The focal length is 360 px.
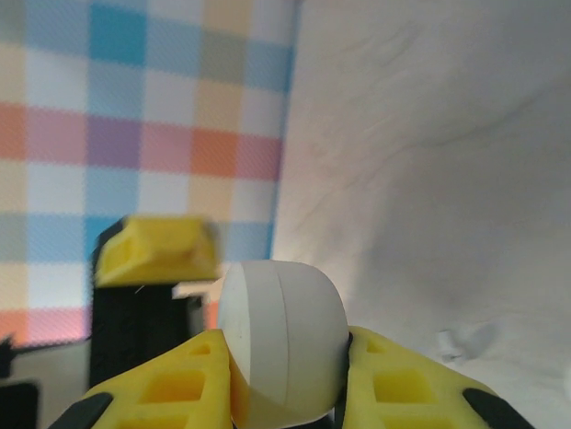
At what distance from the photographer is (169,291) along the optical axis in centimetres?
20.2

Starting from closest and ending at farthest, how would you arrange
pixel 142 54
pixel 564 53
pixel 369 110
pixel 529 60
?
pixel 564 53 < pixel 529 60 < pixel 369 110 < pixel 142 54

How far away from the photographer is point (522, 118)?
0.260 meters

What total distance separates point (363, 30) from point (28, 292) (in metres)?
0.680

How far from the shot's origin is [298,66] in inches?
24.79

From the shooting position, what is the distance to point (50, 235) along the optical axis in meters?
0.613

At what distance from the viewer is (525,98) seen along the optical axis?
259 mm

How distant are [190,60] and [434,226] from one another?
518mm

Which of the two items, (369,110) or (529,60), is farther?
(369,110)

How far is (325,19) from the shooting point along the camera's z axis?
0.546 meters

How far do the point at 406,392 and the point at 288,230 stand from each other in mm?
575

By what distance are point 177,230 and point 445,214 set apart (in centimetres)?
25.3

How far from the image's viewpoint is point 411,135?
0.365m

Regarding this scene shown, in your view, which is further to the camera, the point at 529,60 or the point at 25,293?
the point at 25,293

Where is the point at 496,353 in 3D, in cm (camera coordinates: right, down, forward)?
(15.9, 10.4, 27.1)

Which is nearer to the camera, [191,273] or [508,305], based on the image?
[191,273]

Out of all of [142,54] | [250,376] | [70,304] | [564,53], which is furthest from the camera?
[70,304]

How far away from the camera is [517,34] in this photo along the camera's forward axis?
268 mm

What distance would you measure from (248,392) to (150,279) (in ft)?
0.393

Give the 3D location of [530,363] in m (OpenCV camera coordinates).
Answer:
(0.168, 0.102, 0.248)

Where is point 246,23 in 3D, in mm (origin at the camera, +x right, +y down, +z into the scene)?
(-71, -352, 662)

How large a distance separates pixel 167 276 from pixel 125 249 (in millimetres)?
23

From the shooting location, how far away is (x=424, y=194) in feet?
1.134
